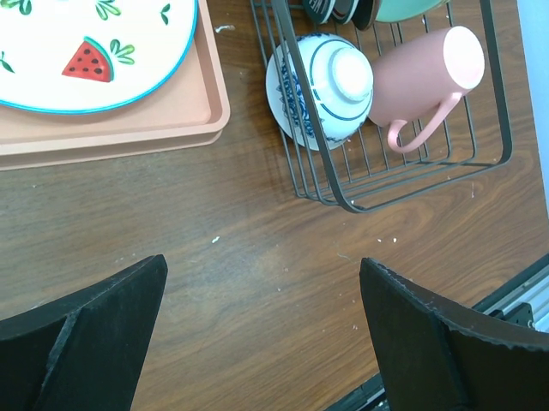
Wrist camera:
What lateral offset do the fingertips have to make up to be aligned with the pink tray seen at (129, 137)?
A: left 0.10 metres B: right 0.10 metres
Answer: A
How far are you from the watermelon plate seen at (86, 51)? Measure from the fingertips.
A: 0.44 metres B: 0.22 metres
Answer: B
How far away from the fingertips is the pink mug?
A: 0.26 metres B: 0.57 metres C: 1.21 metres D: 0.12 metres
Answer: A
What side-to-side motion aligns the claw with the blue-and-white bowl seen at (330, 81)?
A: right 0.05 metres B: left 0.05 metres
Answer: A
Tool tip moves 0.08 metres along its heading. Still short of the pink tray afterwards?
A: No B: Yes
Answer: B
